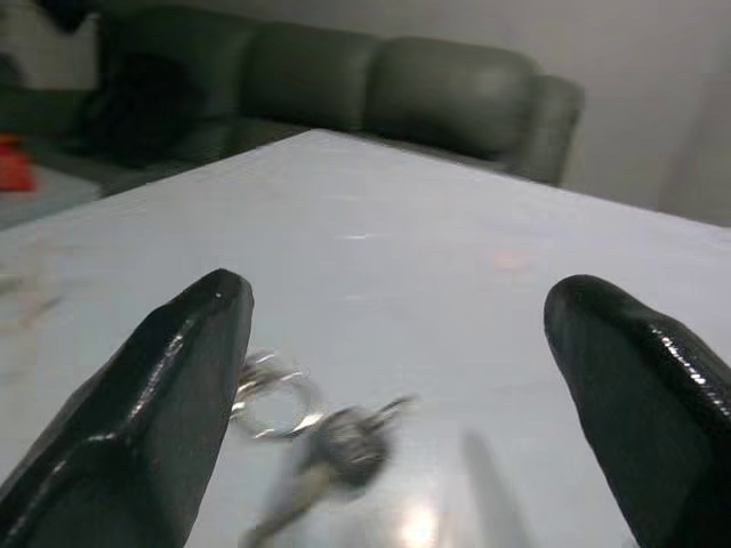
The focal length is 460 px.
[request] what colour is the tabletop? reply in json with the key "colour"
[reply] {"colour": "white"}
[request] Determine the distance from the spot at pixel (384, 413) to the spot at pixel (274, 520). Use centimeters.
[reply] 7.6 centimeters
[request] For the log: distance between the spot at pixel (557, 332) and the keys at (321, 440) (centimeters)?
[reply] 14.8 centimeters
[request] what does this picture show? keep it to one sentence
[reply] a blurry set of keys on a ring lies on a white table between two dark gripper fingers, with a dark green sofa in the background.
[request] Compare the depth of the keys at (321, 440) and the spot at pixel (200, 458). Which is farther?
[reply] the keys at (321, 440)
